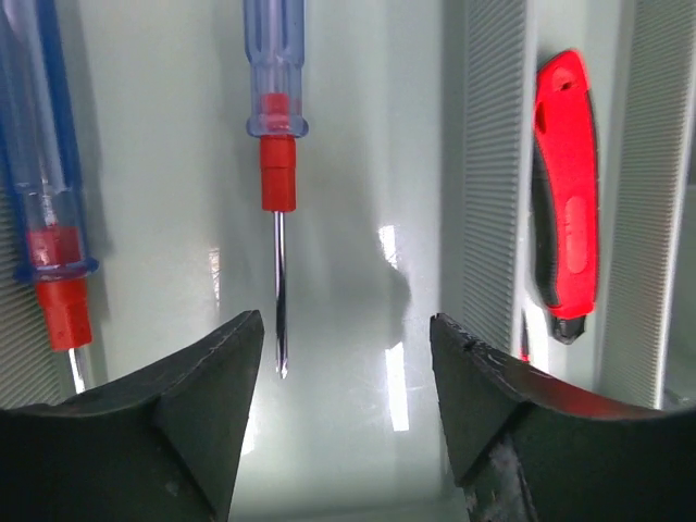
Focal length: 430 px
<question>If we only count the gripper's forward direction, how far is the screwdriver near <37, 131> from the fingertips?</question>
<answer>About 1.3 inches along the axis.</answer>
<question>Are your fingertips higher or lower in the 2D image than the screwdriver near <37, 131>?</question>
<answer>In the 2D image, the fingertips appear lower than the screwdriver near <37, 131>.</answer>
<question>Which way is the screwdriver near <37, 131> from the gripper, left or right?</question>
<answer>Left, judging by the image.</answer>
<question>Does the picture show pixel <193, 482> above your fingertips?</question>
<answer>No.</answer>
